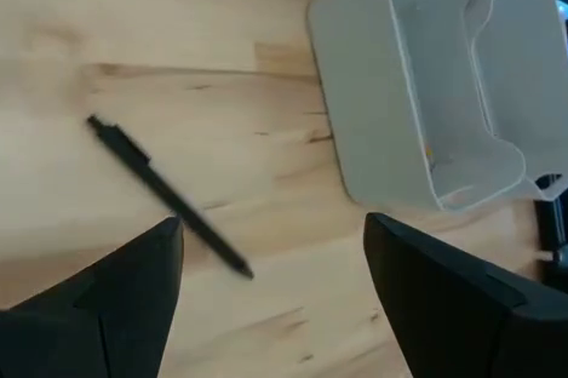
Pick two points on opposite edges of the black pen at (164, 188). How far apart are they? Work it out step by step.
True span ≈ 14.4 cm
Opposite edges: (91, 115), (252, 276)
Apparent span = √((252 - 91)² + (276 - 115)²) = 228 px
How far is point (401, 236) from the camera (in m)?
0.088
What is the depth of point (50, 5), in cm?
21.6
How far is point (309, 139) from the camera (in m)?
0.307
